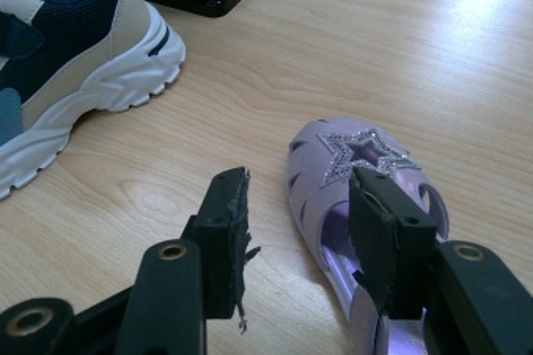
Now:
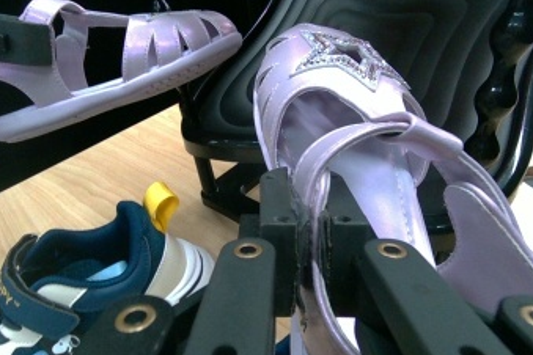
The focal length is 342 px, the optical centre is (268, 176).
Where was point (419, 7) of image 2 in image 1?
out of view
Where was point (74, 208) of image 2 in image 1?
out of view
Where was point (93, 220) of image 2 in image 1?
out of view
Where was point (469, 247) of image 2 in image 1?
out of view
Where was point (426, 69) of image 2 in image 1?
out of view
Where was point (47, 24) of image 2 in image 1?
out of view
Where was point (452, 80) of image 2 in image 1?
out of view
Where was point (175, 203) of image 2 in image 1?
out of view
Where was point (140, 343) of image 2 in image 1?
on the gripper
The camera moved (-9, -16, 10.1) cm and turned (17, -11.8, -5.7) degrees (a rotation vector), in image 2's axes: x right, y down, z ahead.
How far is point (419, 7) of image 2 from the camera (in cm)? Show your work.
Match in image 1: out of view, so can't triangulate
Depth by eye ≈ 28.9 cm
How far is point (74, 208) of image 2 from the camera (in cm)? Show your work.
Match in image 1: out of view, so can't triangulate
Depth by eye ≈ 41.2 cm
